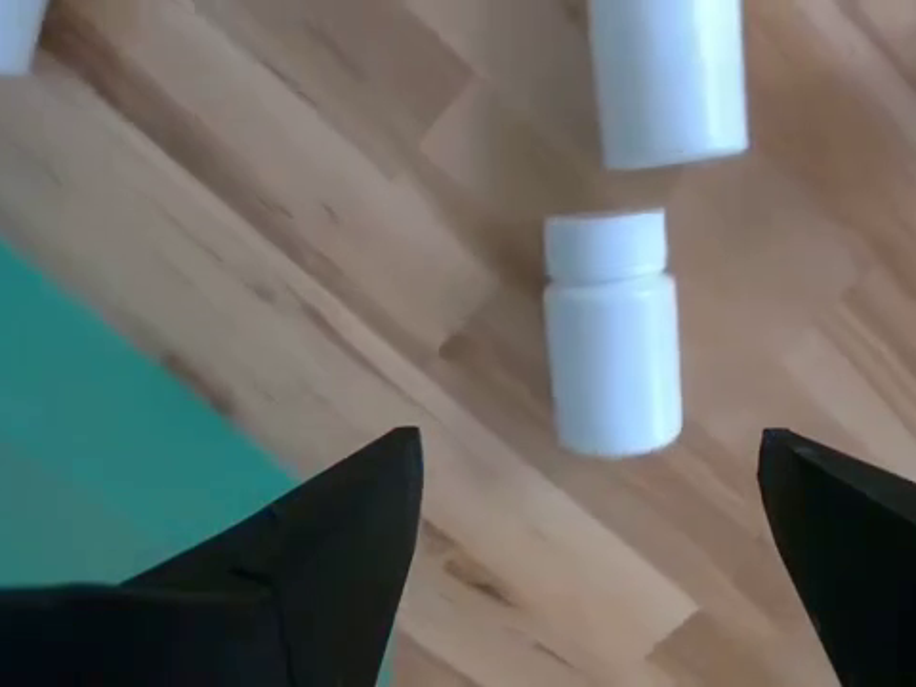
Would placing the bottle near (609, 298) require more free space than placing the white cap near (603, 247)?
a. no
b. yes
b. yes

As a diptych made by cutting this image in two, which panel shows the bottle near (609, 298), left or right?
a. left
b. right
b. right

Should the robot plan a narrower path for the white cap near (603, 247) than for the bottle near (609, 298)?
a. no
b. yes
b. yes

